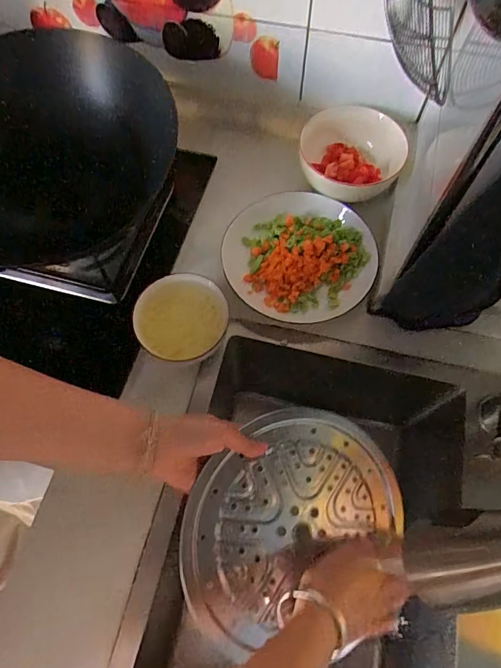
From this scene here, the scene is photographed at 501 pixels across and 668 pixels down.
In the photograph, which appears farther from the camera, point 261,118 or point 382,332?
point 261,118

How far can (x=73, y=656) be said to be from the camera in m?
0.423

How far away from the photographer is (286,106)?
714 mm

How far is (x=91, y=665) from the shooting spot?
41.9 centimetres

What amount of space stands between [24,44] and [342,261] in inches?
21.02

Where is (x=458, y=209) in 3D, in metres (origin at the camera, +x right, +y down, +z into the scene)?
(0.196, -0.117, 0.395)

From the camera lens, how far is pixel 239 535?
1.328 ft

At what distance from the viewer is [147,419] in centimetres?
36.2

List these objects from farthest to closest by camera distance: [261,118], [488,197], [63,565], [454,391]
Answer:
[261,118]
[454,391]
[63,565]
[488,197]

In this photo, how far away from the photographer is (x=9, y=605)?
0.439 metres

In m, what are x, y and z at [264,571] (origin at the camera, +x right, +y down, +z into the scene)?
(0.013, 0.229, 0.405)

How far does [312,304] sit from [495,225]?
0.238 m

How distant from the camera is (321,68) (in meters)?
0.672

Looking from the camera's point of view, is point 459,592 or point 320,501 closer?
point 459,592

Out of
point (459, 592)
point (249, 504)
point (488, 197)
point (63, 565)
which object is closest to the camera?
point (459, 592)

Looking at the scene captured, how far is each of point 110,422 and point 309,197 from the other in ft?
1.412

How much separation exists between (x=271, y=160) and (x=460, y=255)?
0.469m

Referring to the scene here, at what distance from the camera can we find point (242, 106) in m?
0.718

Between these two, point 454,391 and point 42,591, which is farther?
point 454,391

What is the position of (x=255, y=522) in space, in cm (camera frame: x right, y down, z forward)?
(0.4, 18.5, 41.1)

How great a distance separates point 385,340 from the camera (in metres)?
0.551

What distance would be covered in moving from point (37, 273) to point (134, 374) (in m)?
0.201

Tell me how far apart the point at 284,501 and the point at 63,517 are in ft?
0.818
